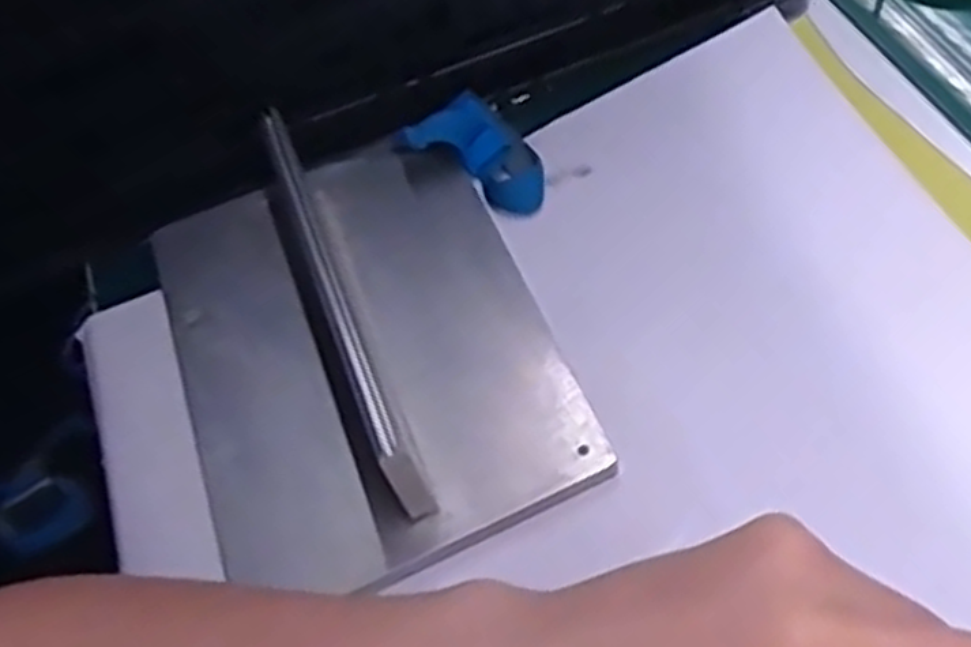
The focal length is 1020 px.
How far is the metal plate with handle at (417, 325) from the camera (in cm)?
39.9
